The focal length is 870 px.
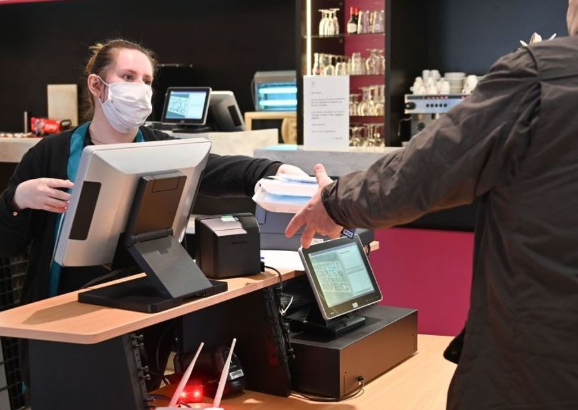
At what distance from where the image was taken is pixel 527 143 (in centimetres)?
142

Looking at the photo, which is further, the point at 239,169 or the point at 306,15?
the point at 306,15

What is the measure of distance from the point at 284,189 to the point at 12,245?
839mm

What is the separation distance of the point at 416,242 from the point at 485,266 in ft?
5.43

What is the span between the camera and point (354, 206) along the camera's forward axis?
1602 mm

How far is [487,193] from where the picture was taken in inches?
60.8

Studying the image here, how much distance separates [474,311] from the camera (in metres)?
1.53

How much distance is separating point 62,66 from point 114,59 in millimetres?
5393

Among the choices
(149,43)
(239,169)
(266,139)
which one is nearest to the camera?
(239,169)

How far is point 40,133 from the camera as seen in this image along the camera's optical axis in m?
7.23

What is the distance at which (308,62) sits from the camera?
600 cm

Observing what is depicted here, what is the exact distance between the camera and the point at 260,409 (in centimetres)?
218

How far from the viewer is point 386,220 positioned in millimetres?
1560

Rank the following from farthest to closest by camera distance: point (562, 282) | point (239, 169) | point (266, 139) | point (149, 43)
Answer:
point (149, 43) > point (266, 139) > point (239, 169) > point (562, 282)

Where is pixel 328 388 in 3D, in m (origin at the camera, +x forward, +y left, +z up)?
(2.23, -0.10, -0.47)

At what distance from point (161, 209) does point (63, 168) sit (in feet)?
2.00

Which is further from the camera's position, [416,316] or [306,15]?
[306,15]

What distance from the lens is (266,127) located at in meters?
6.23

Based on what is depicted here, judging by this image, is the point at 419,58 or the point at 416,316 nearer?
the point at 416,316

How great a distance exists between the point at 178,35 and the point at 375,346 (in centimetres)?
523

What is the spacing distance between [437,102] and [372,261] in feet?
8.36

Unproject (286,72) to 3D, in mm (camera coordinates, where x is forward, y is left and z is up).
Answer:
(6289, 16, 964)

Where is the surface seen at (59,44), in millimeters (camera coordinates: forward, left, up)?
(7799, 2067, 1452)
